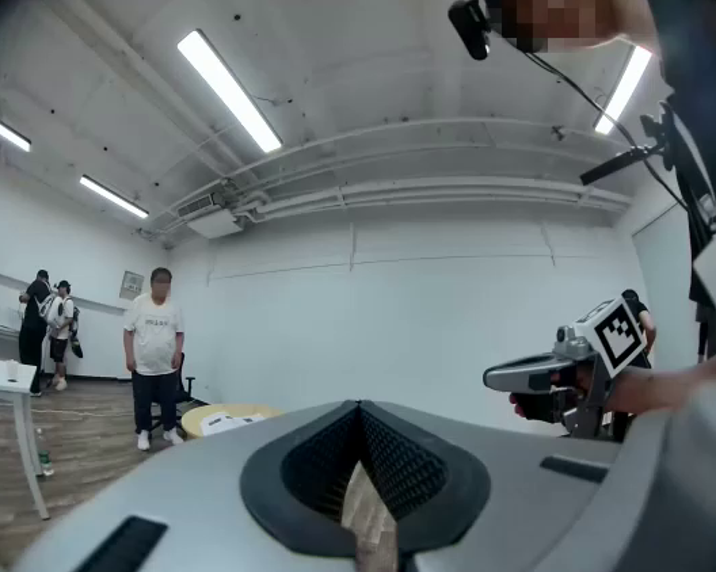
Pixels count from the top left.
> How much distance separates the camera from the point at x=471, y=136?
2.10 meters
> Find the depth of the book located at x=228, y=422.
0.77 meters
> The point at x=402, y=136 is how far from the camera?
2.29 meters
> Report the depth value at the point at x=532, y=252.
2.09 meters
> Depth check: is the point at x=190, y=282 in front of the point at x=278, y=305 from the camera's point of view? (yes/no)
no
> Depth to the point at x=380, y=266, please.
2.46 meters
> Please give distance of the book located at x=228, y=422 from the point at x=402, y=136.
3.20 meters
